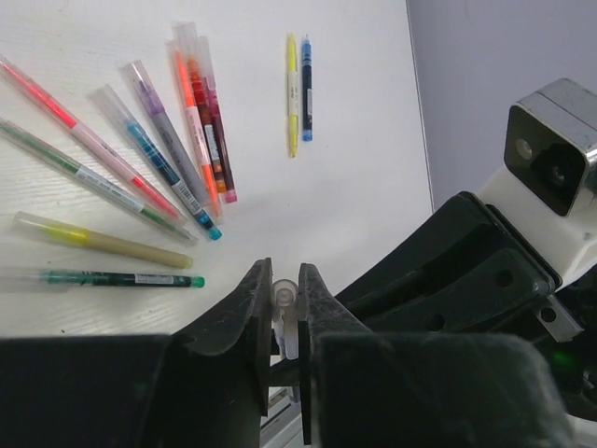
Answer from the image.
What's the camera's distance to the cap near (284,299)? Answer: 13.0 cm
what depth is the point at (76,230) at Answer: 23.2 cm
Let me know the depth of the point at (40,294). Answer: 22.0 cm
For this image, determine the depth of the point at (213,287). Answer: 31.4 cm
